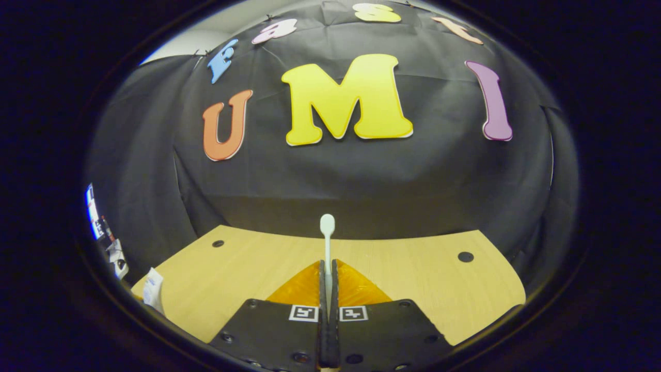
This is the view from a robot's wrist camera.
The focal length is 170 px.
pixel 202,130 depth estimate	50.0 cm.
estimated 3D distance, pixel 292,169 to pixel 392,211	31.2 cm.
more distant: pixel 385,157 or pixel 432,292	Pixel 385,157.
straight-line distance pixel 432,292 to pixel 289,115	62.1 cm.
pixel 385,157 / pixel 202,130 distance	72.5 cm.
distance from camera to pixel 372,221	45.7 cm.
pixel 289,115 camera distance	42.0 cm.
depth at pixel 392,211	43.0 cm.
